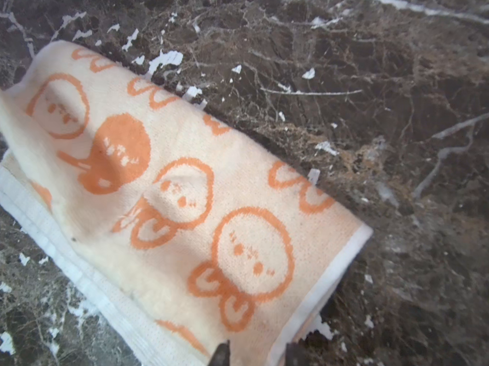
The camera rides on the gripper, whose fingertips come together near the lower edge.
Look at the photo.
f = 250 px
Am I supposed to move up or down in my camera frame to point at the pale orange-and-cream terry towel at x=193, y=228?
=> up
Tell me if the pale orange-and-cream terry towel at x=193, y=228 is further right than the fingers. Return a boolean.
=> false
